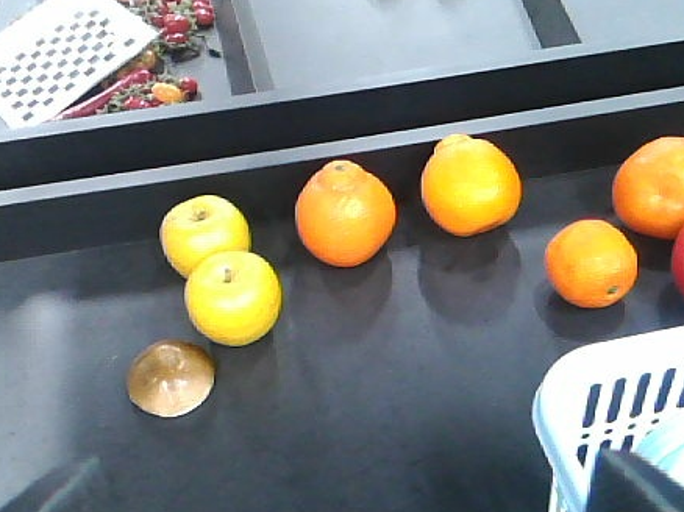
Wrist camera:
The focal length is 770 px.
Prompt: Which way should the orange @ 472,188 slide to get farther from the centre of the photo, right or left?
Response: Right.

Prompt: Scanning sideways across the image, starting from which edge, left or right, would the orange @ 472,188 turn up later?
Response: Left.

